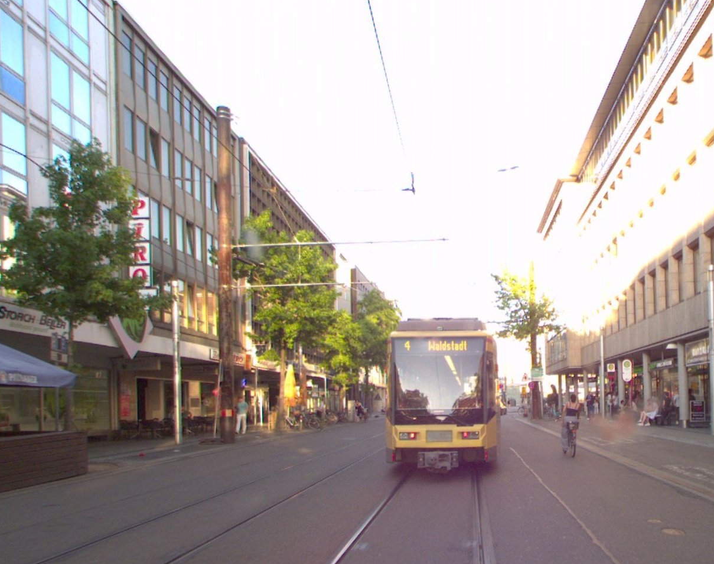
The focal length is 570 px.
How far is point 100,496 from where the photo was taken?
35.2 feet

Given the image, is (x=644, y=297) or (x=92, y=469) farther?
(x=644, y=297)

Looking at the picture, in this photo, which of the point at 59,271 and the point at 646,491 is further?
the point at 59,271

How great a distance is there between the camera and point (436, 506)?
7805 mm

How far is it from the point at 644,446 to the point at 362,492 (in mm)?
10833

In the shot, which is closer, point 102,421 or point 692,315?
point 692,315

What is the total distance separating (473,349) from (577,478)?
3267 millimetres

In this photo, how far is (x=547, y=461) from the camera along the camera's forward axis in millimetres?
13145

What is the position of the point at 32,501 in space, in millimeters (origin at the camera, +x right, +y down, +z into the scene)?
(-5289, 3697, 10409)

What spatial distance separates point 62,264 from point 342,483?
28.8 feet

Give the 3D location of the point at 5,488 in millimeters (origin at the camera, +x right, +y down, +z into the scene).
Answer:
(-6337, 3848, 11658)

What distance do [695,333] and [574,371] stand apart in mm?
27539

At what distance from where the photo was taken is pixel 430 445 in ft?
33.8

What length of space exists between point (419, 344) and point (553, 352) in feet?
149

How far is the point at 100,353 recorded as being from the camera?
23.0 m

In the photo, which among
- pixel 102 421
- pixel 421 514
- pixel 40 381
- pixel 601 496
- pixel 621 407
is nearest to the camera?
pixel 421 514

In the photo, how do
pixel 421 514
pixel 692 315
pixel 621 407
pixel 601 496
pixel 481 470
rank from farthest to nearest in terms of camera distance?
1. pixel 621 407
2. pixel 692 315
3. pixel 481 470
4. pixel 601 496
5. pixel 421 514

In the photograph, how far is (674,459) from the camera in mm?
12285

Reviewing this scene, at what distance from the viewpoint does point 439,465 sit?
9941 mm

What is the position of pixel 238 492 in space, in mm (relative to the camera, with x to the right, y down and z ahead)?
(-2078, 3767, 10543)

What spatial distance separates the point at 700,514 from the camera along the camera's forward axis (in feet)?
21.1

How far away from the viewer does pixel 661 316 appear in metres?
24.4

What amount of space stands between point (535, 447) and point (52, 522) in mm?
13408
